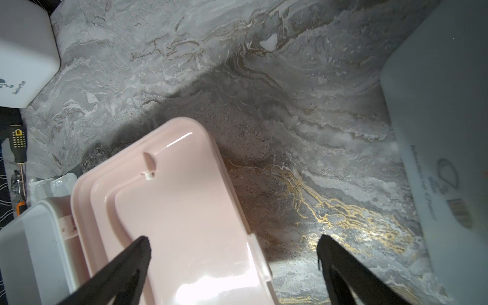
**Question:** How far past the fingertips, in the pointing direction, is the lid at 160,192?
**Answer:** Around 6.6 cm

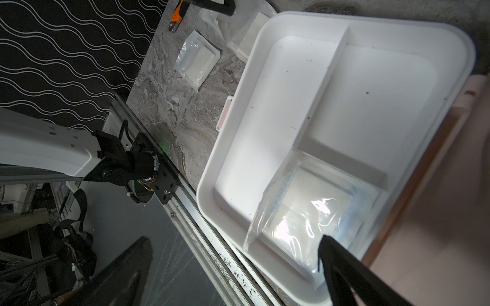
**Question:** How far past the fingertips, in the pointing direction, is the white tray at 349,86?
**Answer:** Around 10.2 cm

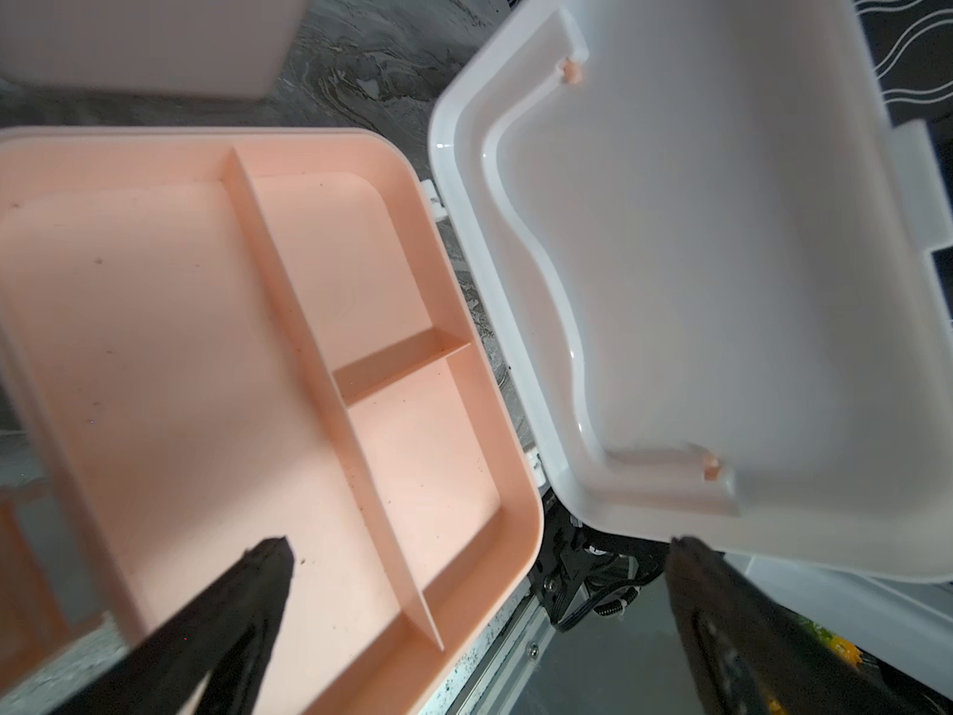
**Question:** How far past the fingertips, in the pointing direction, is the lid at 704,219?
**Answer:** Around 8.9 cm

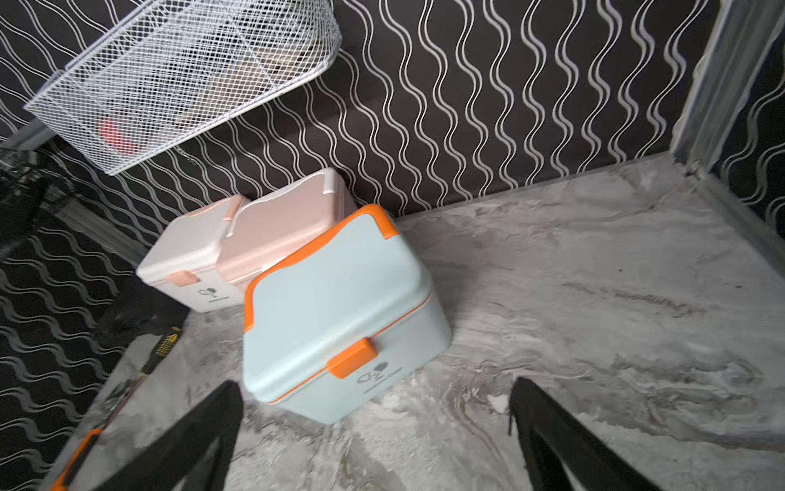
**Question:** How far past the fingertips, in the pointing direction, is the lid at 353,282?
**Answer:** Around 18.4 cm

